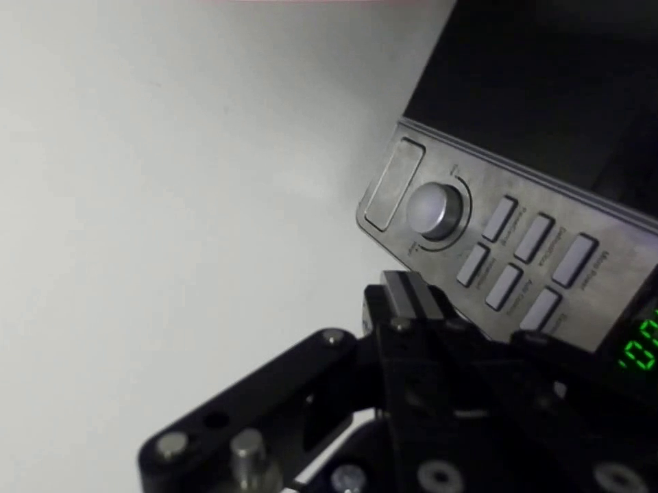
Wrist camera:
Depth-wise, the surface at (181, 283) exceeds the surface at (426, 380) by 9 in.
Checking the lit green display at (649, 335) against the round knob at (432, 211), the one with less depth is the lit green display.
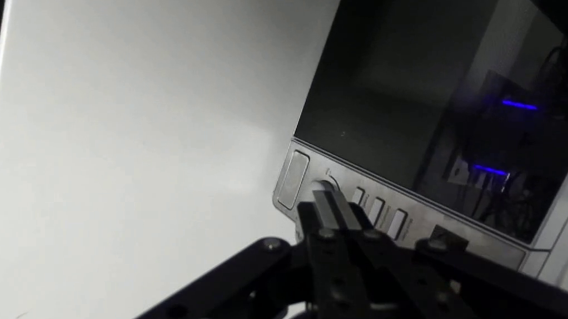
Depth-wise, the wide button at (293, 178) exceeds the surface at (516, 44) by 5 in.
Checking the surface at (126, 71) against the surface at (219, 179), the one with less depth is the surface at (126, 71).
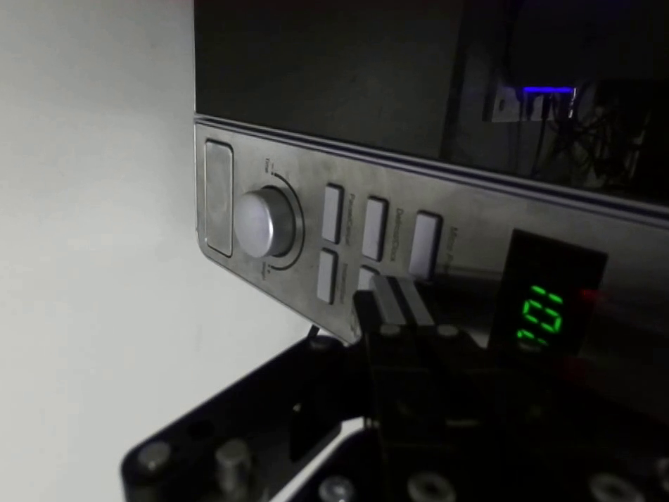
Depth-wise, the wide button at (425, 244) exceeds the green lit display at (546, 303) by 1 in.
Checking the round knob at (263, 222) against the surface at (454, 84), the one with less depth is the surface at (454, 84).
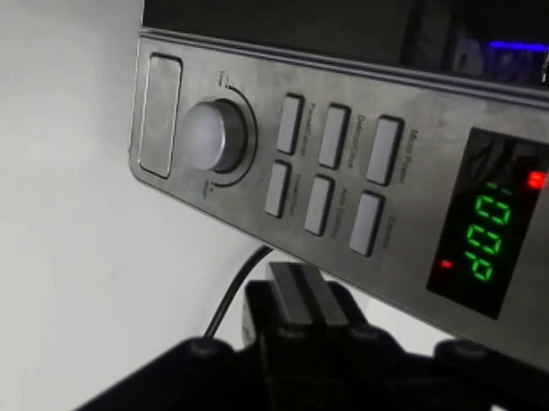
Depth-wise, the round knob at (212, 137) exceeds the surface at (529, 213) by 3 in.
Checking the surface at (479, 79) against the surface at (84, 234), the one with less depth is the surface at (479, 79).
